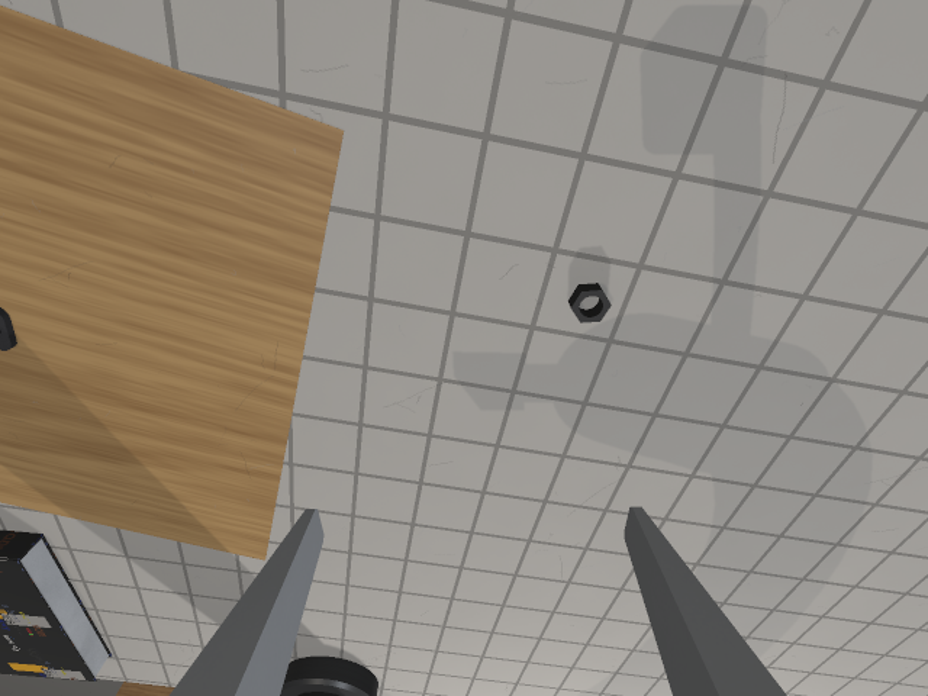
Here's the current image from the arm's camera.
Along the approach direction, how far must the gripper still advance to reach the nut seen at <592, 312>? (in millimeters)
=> 104 millimeters
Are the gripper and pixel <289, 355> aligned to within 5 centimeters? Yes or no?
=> no
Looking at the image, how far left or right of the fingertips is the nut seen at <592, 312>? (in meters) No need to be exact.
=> right 0.06 meters
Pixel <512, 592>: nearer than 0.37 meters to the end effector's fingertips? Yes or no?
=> yes
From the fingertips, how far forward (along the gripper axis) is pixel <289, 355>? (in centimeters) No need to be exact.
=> 11 centimeters
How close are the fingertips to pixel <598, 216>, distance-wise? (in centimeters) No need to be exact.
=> 14 centimeters
